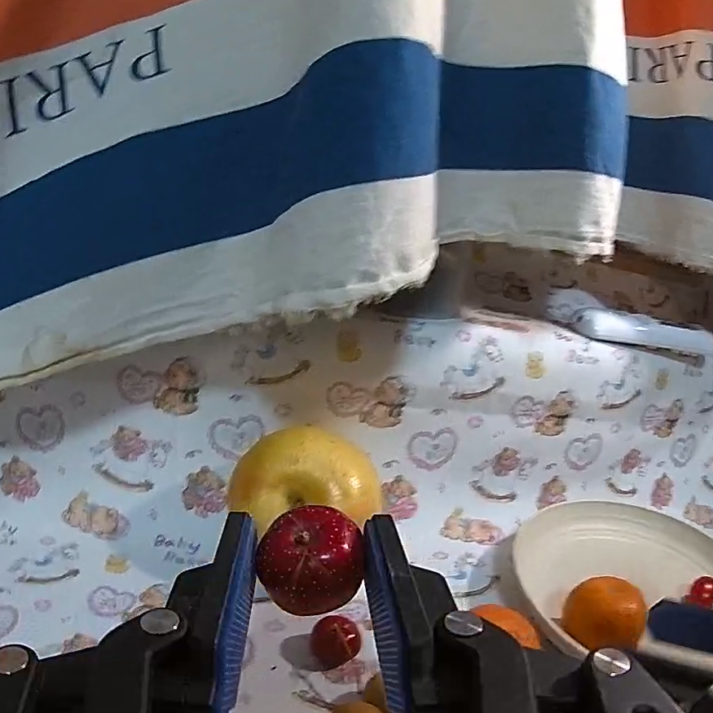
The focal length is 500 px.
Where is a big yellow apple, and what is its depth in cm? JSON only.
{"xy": [295, 466], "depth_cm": 26.8}
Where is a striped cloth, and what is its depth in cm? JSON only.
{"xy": [68, 109], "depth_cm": 21.6}
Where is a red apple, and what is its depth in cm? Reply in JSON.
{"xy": [308, 554], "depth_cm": 10.8}
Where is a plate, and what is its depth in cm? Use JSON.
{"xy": [571, 543], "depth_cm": 31.2}
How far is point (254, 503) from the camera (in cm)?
26.5
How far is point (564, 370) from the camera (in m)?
0.323
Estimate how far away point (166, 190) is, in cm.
22.6
